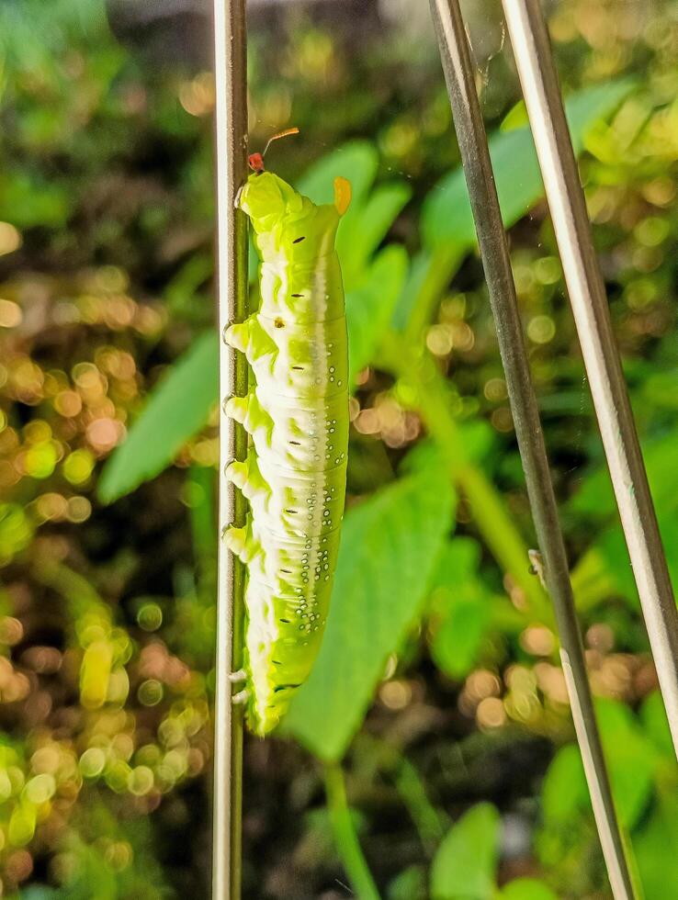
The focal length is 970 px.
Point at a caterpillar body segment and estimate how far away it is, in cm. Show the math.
Location: (288, 442)
Endpoints: (265, 731), (298, 194)
Size in pixels = √((298 - 265)² + (731 - 194)²) = 538 px
Real size ≈ 6.4 cm
Distance from the camera = focal length × real size / size in pixels = 970 × 6.4 / 538 = 11.5 cm
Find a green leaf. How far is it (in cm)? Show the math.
Location: (370, 605)
Endpoints: (312, 751), (436, 467)
Size in pixels = √((436 - 312)² + (751 - 467)²) = 310 px
Real size ≈ 5.2 cm
Distance from the camera = focal length × real size / size in pixels = 970 × 5.2 / 310 = 16.3 cm
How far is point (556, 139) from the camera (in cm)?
7.9
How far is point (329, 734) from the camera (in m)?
0.165
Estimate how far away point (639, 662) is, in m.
0.220
